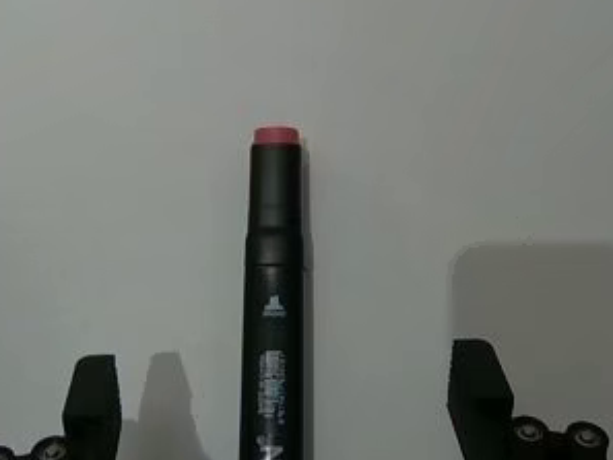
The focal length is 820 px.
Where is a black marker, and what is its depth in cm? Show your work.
Location: (273, 320)
Endpoints: (244, 334), (303, 335)
Size in pixels = √((303 - 244)² + (335 - 334)²) = 59 px
True size ≈ 1.4 cm
Distance = focal length × true size / size in pixels = 820 × 1.4 / 59 = 19.5 cm
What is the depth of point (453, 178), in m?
0.219
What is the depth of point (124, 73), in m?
0.237
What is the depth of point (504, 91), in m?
0.226
